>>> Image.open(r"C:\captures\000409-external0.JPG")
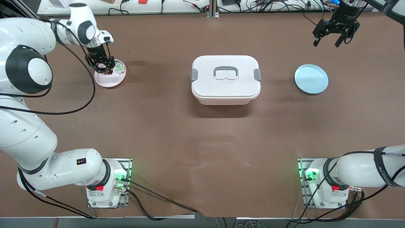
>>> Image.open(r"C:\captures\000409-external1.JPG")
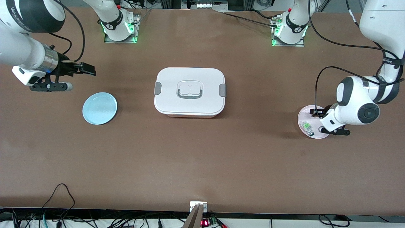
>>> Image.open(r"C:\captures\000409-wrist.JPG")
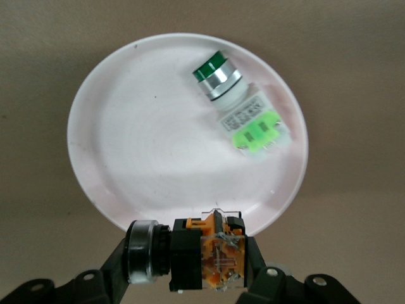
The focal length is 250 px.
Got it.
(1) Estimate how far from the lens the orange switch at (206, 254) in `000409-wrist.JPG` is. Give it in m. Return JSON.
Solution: {"result_m": 0.132}
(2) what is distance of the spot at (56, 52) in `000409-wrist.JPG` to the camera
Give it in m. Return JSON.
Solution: {"result_m": 0.179}
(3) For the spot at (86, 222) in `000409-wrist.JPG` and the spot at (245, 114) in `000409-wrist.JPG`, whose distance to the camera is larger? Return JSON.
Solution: {"result": "spot at (86, 222) in `000409-wrist.JPG`"}
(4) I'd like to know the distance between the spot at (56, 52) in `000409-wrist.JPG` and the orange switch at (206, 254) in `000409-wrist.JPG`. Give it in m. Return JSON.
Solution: {"result_m": 0.175}
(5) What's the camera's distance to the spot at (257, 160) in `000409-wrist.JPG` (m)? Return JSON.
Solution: {"result_m": 0.209}
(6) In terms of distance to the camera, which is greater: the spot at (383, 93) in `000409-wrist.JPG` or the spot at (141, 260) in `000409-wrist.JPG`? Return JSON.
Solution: {"result": "spot at (383, 93) in `000409-wrist.JPG`"}
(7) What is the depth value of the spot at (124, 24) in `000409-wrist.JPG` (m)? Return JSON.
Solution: {"result_m": 0.168}
